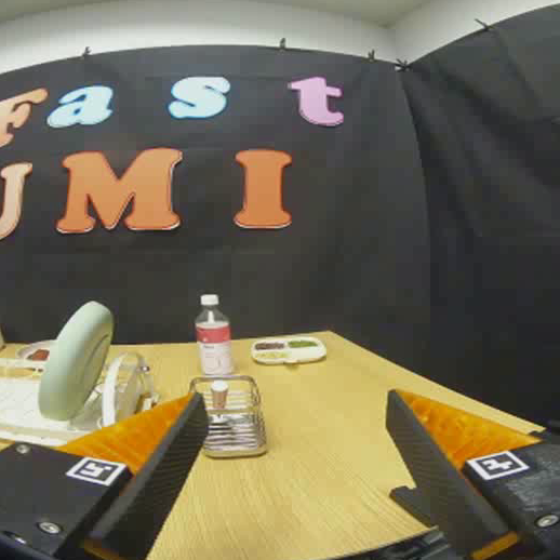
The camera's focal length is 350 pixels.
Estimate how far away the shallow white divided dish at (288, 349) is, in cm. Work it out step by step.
Physical span ~ 16.2 cm
Edges: (251, 350), (327, 350)
Span in pixels = 327 - 251 = 76 px
Distance from the camera = focal length * physical span / span in pixels = 350 * 16.2 / 76 = 74.6 cm
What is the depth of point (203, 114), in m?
0.891
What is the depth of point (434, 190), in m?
0.983
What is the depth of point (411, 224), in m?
0.992
